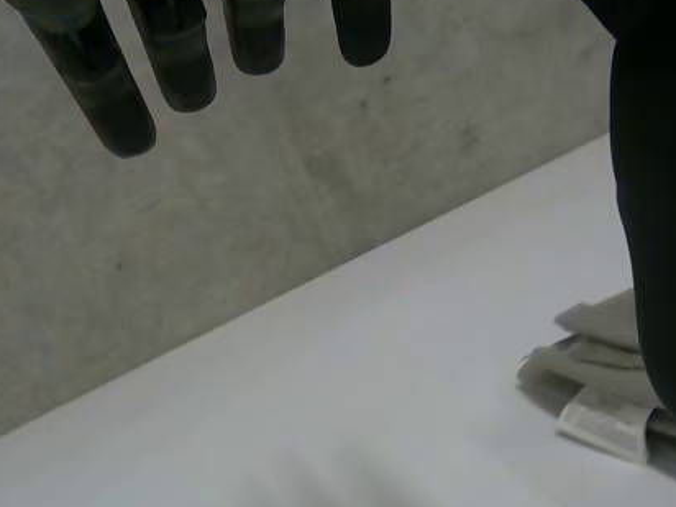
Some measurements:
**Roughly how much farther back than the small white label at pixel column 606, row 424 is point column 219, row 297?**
45 centimeters.

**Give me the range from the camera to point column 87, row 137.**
64 centimeters.

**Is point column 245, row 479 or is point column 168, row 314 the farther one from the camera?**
Point column 168, row 314.

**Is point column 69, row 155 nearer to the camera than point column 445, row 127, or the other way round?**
Point column 69, row 155.

